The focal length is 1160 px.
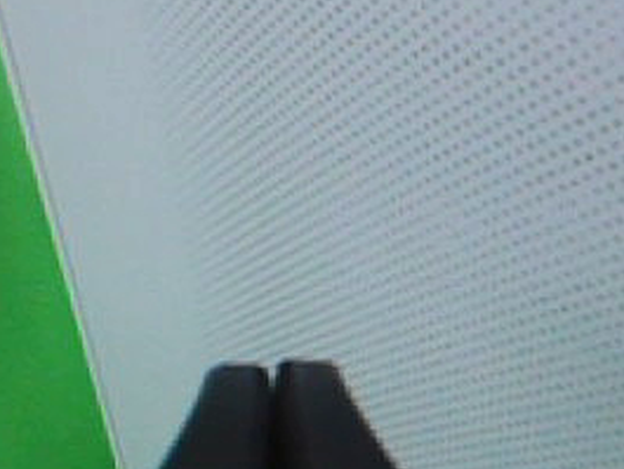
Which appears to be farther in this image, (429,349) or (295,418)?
(429,349)

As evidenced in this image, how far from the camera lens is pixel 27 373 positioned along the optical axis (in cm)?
39.6

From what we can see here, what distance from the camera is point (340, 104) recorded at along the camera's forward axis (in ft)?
0.599

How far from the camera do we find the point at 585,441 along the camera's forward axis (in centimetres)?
19.0

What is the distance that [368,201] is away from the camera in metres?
0.191

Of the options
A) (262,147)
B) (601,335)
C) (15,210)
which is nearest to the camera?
(601,335)

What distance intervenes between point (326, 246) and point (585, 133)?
0.065 m

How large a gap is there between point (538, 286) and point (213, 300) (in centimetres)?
8.7

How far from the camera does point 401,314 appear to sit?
0.203 m

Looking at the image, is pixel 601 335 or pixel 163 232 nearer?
pixel 601 335

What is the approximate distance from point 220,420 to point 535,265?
0.271 ft

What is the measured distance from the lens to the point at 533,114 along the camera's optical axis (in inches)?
6.18

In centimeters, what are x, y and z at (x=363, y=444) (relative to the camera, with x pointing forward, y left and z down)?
(10.0, -0.4, 1.8)

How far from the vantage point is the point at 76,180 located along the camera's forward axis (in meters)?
0.255

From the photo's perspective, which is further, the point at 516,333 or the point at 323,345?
the point at 323,345

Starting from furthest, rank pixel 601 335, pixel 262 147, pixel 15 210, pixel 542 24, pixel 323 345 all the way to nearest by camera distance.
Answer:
1. pixel 15 210
2. pixel 323 345
3. pixel 262 147
4. pixel 601 335
5. pixel 542 24

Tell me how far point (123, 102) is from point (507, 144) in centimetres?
8.9

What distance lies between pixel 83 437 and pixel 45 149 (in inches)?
5.57

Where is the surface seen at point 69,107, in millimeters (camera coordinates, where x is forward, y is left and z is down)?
(240, 51, -27)

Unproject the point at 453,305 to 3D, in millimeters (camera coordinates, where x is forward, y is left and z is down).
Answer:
(192, -23, 11)

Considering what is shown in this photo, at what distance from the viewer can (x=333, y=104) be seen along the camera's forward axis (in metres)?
0.183

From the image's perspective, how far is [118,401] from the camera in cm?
30.8

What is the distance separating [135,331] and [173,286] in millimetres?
30
